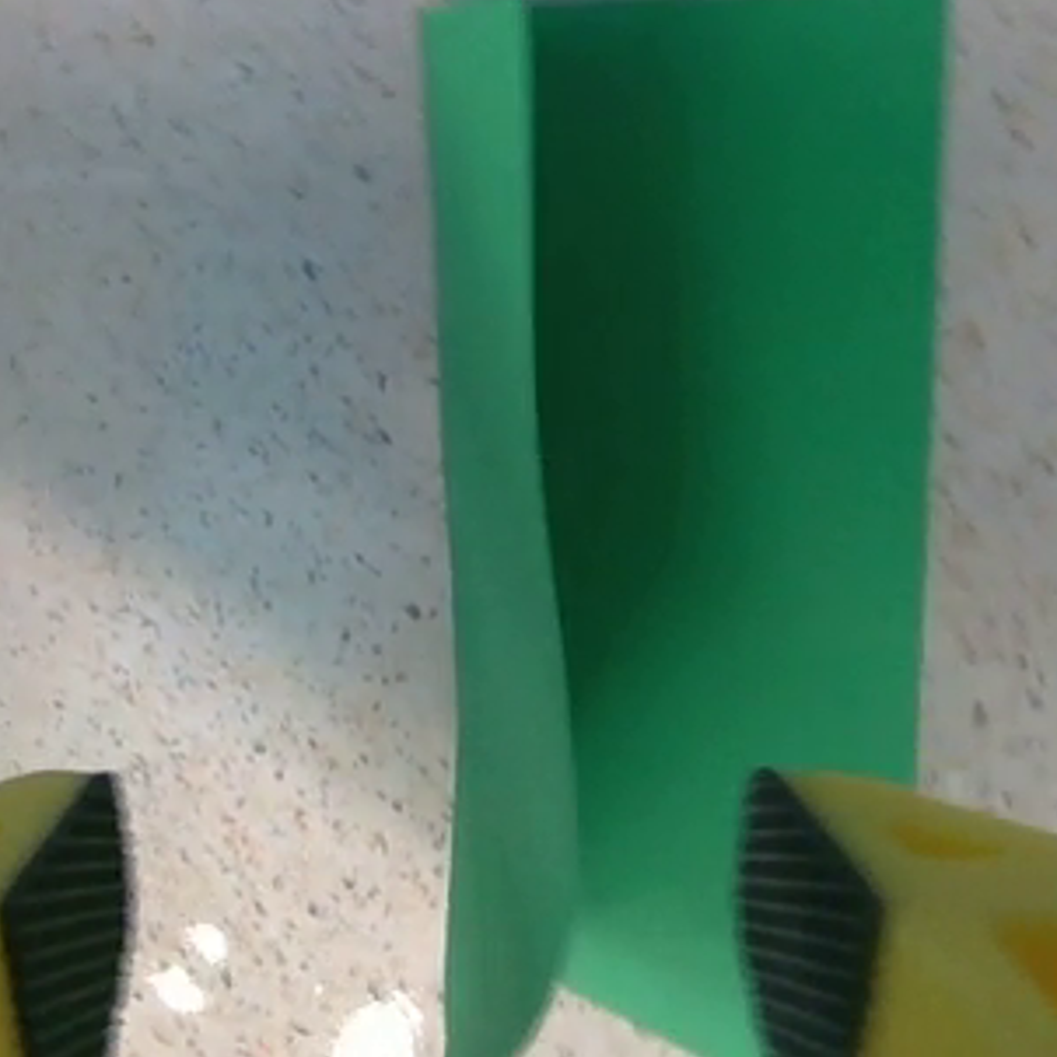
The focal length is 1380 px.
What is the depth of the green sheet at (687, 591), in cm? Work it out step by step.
Physical size ≈ 18.7 cm
Opposite edges: (685, 2), (689, 1049)
Apparent size = √((689 - 685)² + (1049 - 2)²) = 1047 px
Distance = focal length × physical size / apparent size = 1380 × 18.7 / 1047 = 24.6 cm
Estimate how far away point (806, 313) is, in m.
0.213
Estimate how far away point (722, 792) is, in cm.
23.7
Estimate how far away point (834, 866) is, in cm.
7.4
